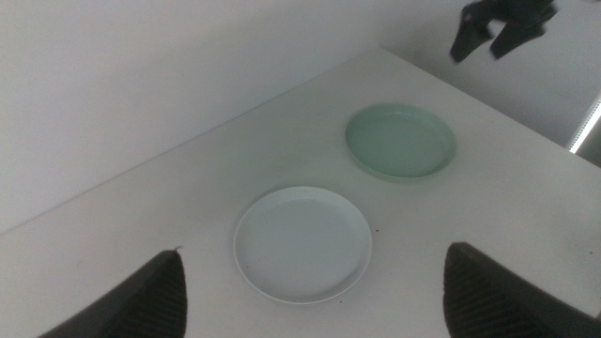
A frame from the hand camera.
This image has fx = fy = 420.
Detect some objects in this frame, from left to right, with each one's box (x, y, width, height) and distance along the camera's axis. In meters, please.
white plate: [235, 187, 137, 117]; 0.613 m
light green plate: [346, 104, 110, 77]; 0.746 m

